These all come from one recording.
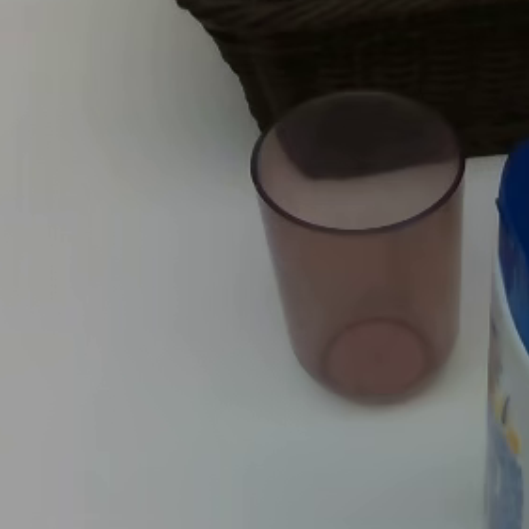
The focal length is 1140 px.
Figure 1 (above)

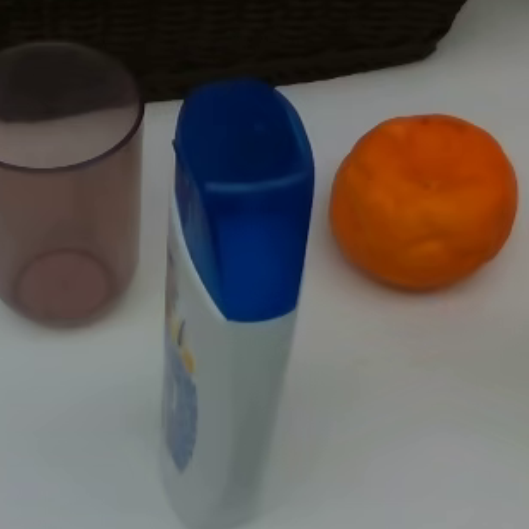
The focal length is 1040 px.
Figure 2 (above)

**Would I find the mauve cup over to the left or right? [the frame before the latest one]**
right

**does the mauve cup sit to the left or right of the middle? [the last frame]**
left

